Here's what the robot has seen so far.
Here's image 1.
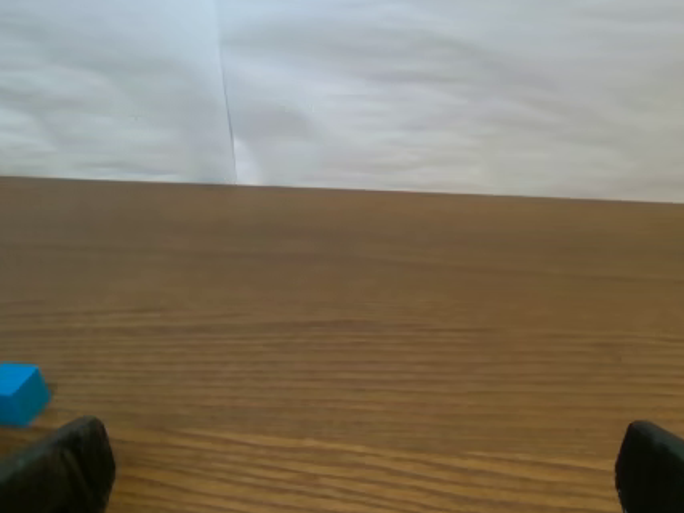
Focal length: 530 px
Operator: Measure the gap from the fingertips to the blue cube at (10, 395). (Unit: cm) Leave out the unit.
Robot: 30.5
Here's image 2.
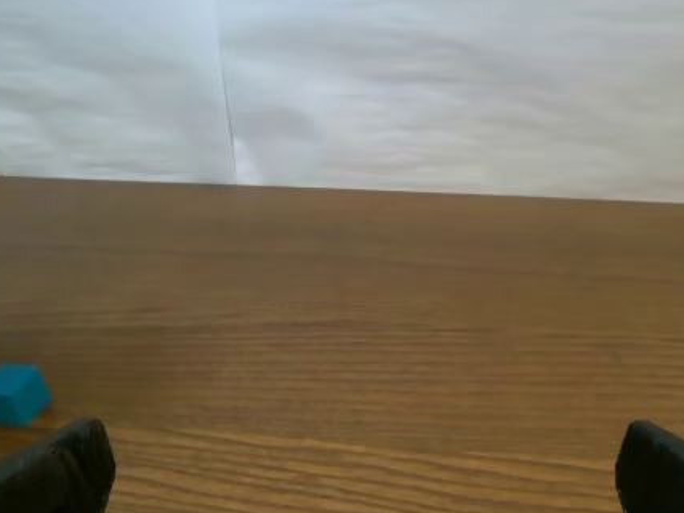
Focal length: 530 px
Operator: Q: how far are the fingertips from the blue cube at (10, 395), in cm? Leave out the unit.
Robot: 30.6
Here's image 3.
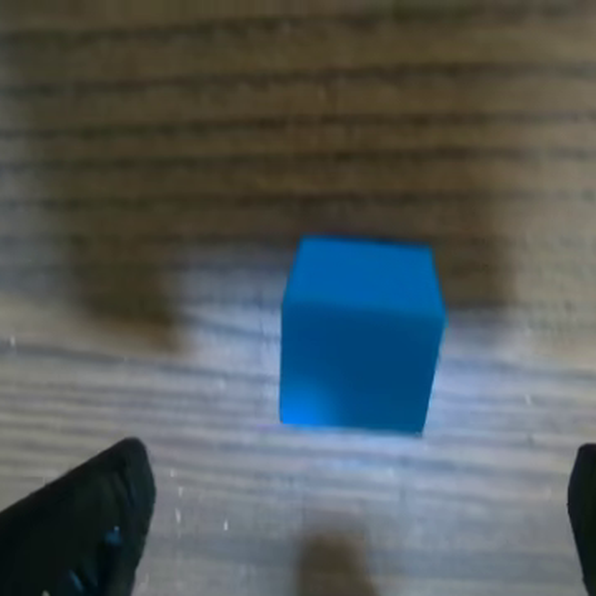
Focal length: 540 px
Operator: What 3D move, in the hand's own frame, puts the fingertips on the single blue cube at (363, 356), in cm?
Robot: right 0.0, then up 2.3, then forward 0.3
